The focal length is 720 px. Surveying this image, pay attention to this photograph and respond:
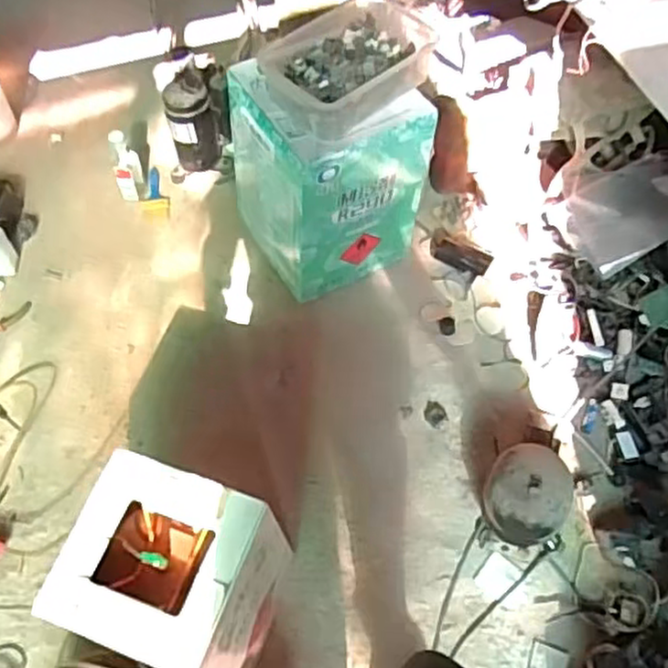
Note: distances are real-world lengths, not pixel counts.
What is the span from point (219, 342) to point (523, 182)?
0.800 m

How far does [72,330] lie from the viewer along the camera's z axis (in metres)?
1.648

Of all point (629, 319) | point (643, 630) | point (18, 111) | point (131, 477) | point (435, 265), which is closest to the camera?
point (131, 477)

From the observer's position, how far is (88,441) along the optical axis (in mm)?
1518

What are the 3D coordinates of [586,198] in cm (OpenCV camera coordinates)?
(54.9, -29.6, 156.1)

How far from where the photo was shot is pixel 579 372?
1527 mm

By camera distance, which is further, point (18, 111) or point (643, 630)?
point (18, 111)

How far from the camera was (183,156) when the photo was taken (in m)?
1.803

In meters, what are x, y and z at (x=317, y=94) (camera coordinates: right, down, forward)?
(-0.029, -0.439, 1.314)

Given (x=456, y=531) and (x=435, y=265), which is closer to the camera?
(x=456, y=531)

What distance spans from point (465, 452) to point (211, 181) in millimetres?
950

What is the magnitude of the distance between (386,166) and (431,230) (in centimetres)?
37.5

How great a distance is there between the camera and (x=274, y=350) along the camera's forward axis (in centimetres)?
161.3

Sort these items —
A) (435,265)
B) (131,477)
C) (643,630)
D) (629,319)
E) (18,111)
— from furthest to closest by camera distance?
(18,111), (435,265), (629,319), (643,630), (131,477)

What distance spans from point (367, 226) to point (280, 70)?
0.368 m

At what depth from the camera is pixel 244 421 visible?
152.5cm

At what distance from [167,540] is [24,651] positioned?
481mm

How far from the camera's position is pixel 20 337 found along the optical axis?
5.394 ft

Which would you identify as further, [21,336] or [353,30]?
[21,336]

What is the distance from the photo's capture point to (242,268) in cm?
171.7

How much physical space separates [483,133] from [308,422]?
2.576 feet

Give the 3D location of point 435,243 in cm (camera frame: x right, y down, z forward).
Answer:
(24.1, -21.5, 170.9)

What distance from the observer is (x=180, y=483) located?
1.040 metres
